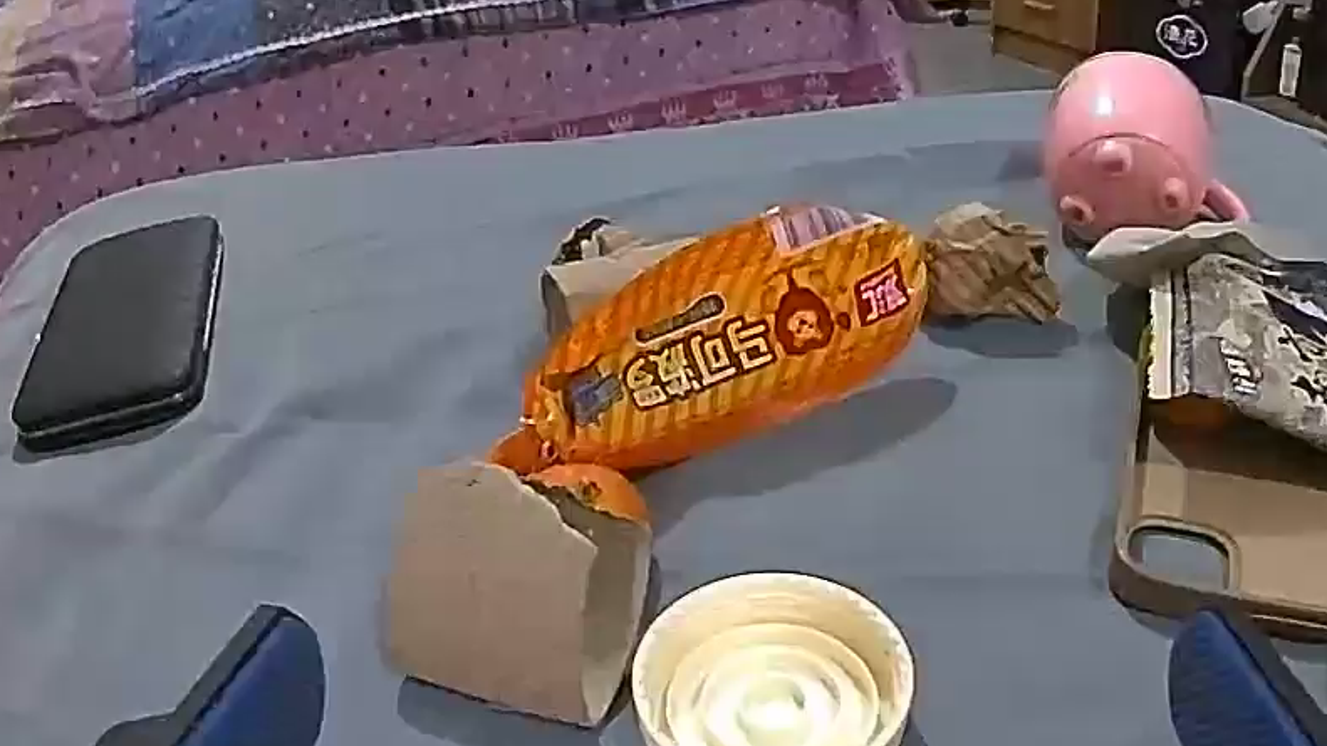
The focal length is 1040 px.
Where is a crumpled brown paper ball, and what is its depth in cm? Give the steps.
Location: (993, 260)
Endpoints: (992, 207), (992, 319)
Size in the image = 319 - 207 = 112 px
True size ≈ 4.3 cm
Depth = focal length * true size / size in the image = 1040 * 4.3 / 112 = 39.9 cm
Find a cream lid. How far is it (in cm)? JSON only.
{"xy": [774, 694], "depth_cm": 22.6}
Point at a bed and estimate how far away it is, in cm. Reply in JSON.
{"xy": [153, 49], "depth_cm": 101.6}
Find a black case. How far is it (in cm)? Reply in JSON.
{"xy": [119, 332], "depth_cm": 36.8}
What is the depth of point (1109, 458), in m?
0.308
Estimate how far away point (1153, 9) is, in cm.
227.5
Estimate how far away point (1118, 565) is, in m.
0.256
